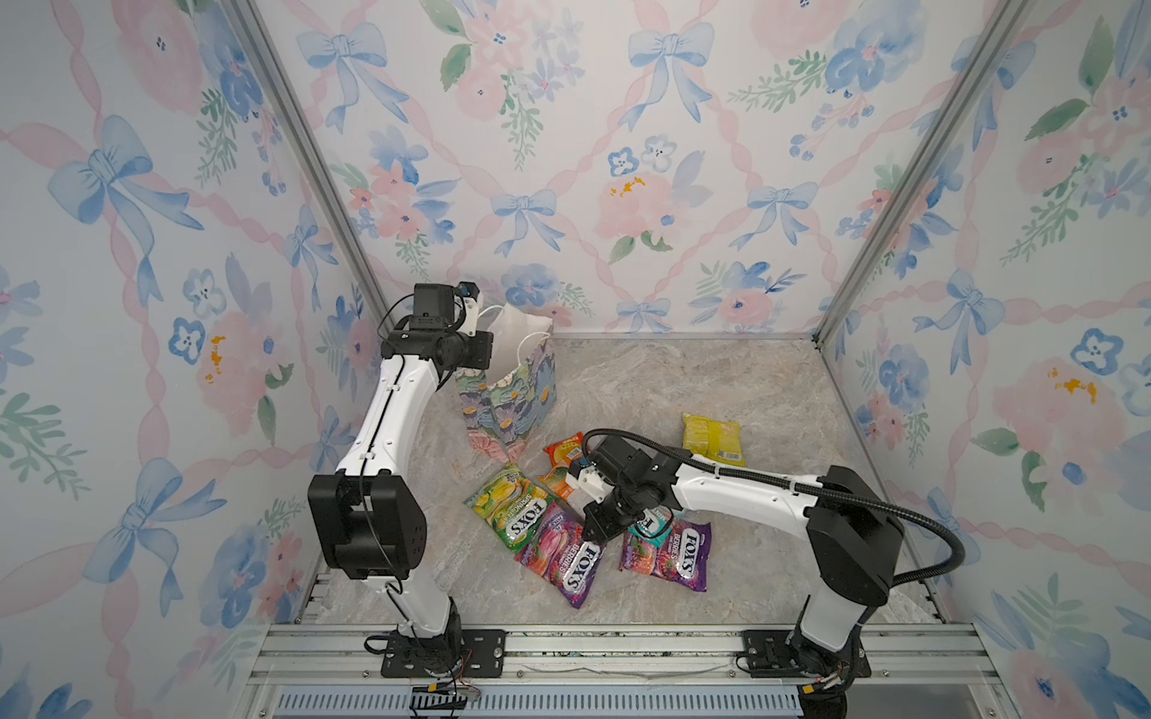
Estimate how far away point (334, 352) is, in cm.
98.9
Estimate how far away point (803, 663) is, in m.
0.675
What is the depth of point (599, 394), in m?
1.111
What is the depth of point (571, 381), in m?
1.137
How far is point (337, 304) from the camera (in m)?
1.006
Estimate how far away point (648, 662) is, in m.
0.750
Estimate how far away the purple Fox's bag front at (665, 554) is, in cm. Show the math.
Endpoints: (620, 552), (710, 556)
Actual size ~ 16.8 cm
Apparent size = sqrt((710 - 620)**2 + (556 - 552)**2) = 90 px
Focal length ~ 450 px
Depth = focal length * actual size / apparent size = 450 * 16.8 / 90 = 84.0 cm
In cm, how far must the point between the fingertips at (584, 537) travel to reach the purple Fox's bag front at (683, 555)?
18.9
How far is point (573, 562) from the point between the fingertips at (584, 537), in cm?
4.6
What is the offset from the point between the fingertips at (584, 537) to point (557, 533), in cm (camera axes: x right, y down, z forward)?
-5.0, -0.5, 0.7
